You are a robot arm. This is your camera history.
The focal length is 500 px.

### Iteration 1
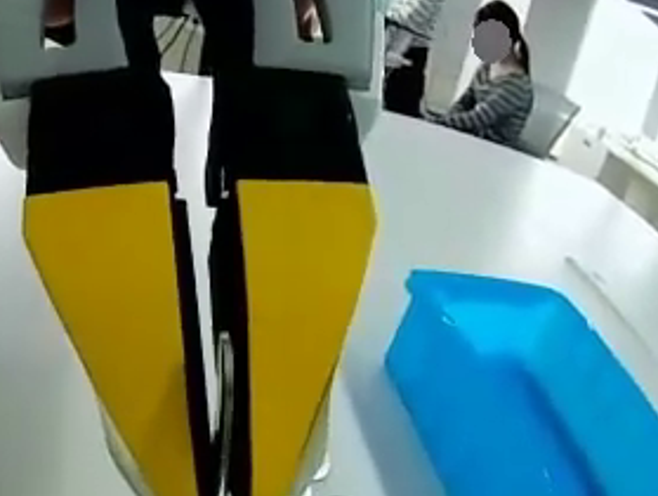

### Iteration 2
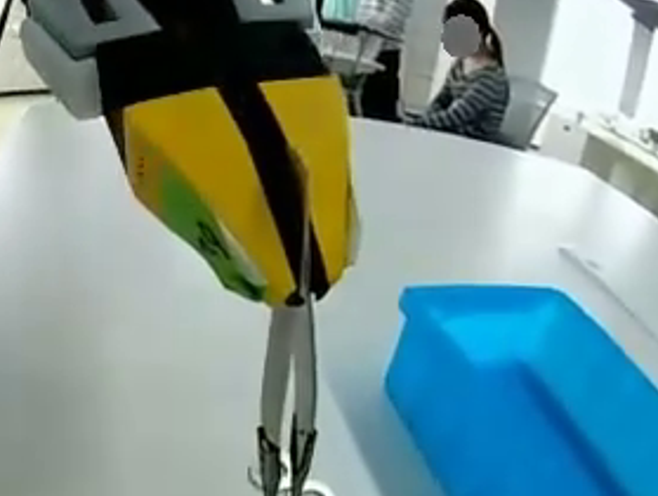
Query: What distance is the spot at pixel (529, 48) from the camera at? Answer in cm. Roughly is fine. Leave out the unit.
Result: 410
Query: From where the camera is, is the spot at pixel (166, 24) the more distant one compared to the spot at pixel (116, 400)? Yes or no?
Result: No.
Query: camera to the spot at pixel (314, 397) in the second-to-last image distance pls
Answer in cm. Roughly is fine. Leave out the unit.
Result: 7
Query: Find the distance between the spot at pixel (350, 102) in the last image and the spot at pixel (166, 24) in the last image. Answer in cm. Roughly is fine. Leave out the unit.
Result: 245
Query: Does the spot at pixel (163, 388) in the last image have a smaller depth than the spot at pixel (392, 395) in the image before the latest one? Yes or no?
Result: Yes.
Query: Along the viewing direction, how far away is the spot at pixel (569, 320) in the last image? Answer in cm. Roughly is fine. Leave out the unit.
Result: 26
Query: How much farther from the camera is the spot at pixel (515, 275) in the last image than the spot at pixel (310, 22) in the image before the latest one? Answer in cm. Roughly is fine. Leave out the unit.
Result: 32
